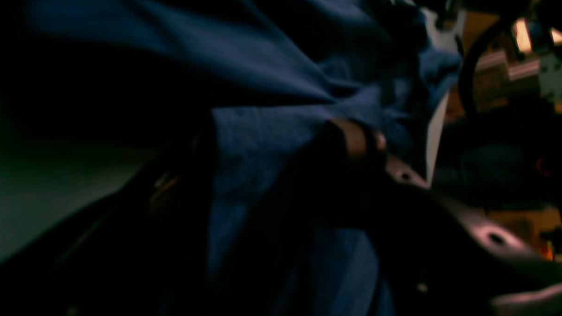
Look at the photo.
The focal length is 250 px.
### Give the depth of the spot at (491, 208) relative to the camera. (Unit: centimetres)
68.3 cm

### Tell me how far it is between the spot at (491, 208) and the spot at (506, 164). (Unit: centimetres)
12.7 cm

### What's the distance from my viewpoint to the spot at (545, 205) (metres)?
0.605 m

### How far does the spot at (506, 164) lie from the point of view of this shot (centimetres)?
66.6 cm

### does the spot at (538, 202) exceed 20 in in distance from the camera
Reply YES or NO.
YES

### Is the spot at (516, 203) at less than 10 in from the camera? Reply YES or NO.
NO

